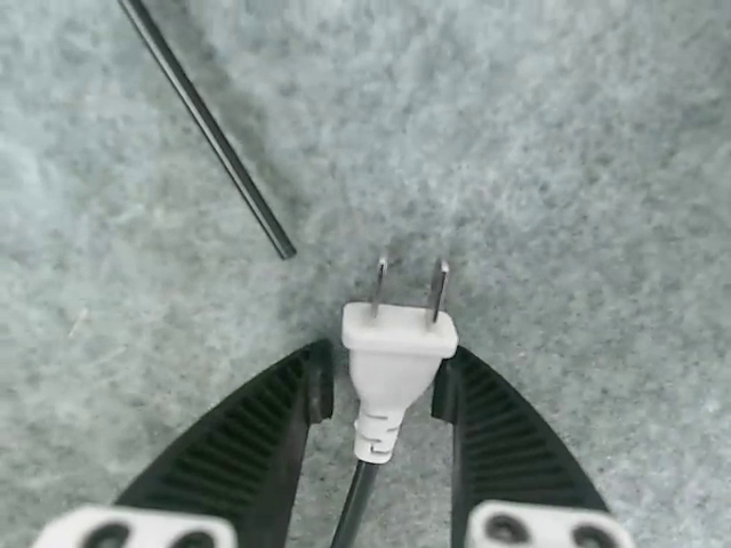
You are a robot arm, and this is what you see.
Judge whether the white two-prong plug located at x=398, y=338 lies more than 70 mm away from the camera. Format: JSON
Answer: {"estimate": true}
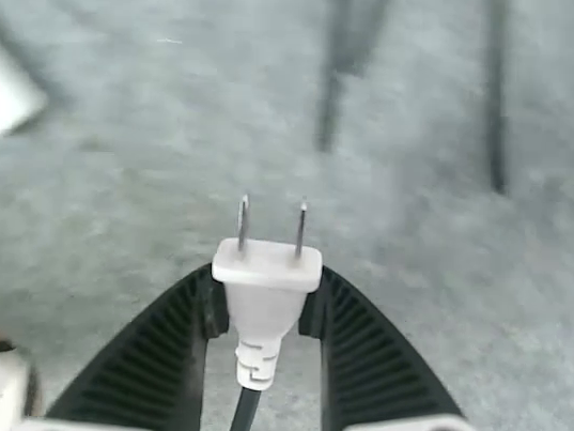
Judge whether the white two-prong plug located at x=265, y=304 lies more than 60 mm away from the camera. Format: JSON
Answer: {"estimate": true}
